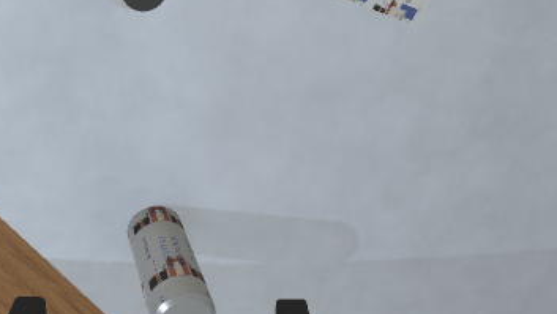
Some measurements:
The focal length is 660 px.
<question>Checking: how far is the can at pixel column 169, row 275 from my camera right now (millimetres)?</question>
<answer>The distance between the lens and the can at pixel column 169, row 275 is 528mm.</answer>
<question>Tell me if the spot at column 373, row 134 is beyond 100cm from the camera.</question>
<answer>No.</answer>
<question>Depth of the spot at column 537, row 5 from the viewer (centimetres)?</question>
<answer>The distance between the lens and the spot at column 537, row 5 is 65.8cm.</answer>
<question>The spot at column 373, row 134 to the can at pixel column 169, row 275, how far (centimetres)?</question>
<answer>Taking depth into account, the spot at column 373, row 134 and the can at pixel column 169, row 275 are 25.7cm apart.</answer>
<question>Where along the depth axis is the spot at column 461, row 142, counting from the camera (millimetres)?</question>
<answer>The range from the camera to the spot at column 461, row 142 is 713mm.</answer>
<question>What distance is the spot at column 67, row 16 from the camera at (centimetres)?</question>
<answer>The spot at column 67, row 16 lies at roughly 50.1cm from the camera.</answer>
